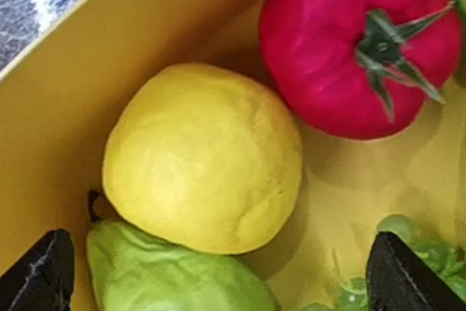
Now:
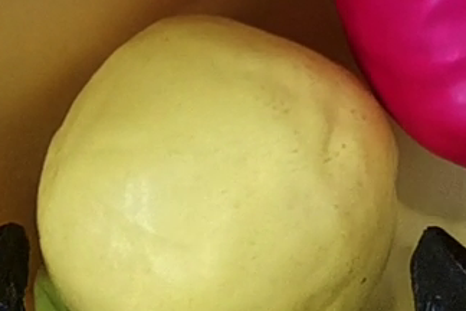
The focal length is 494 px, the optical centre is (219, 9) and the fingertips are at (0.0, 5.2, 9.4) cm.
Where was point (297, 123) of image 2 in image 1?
[238, 107]
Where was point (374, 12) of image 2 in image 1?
[272, 54]
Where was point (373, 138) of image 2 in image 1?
[277, 116]
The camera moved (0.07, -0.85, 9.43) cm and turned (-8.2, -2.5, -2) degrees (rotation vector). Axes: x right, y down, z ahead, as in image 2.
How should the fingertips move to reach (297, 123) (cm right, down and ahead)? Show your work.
Match in image 1: (238, 107)
Lens distortion: small
Corrected for the turn = (238, 107) rotated by (8.2, 2.5, 2) degrees = (257, 36)
Parallax in y = 36 - 123 = -87 px
Pixels from centre = 36 - 9 = 27 px
Depth = (focal length × move down - pixels from centre × move ahead) / parallax = (494 × (-0.85) - 27 × 9.43) / (-87) = (-419.9 - 254.61) / (-87) = -674.51 / (-87) = 7.8 cm
Right of the camera = (x - centre x) × depth / focal length = (297 - 219) × 7.8 / 494 = 1.2 cm
Down from the camera = (y - centre y) × depth / focal length = (123 - 9) × 7.8 / 494 = 1.8 cm
From the fingertips = (right, down, depth) - fingertips = (1.2, 1.8, 7.8) - (0.0, 5.2, 9.4) = (1.2, -3.4, -1.6) cm
Between the fingers? no
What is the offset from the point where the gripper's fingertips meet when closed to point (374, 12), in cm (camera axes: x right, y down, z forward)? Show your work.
Match in image 1: (272, 54)
Lens distortion: small
Corrected for the turn = (272, 54) rotated by (8.2, 2.5, 2) degrees = (293, -15)
Parallax in x = 293 - 374 = -81 px
Pixels from centre = 293 - 219 = 74 px
Depth = (focal length × move right - pixels from centre × move ahead) / parallax = (494 × 0.07 - 74 × 9.43) / (-81) = (34.58 - 697.82) / (-81) = -663.24 / (-81) = 8.2 cm
Right of the camera = (x - centre x) × depth / focal length = (374 - 219) × 8.2 / 494 = 2.6 cm
Down from the camera = (y - centre y) × depth / focal length = (12 - 9) × 8.2 / 494 = 0.0 cm
From the fingertips = (right, down, depth) - fingertips = (2.6, 0.0, 8.2) - (0.0, 5.2, 9.4) = (2.6, -5.2, -1.2) cm
Between the fingers? no
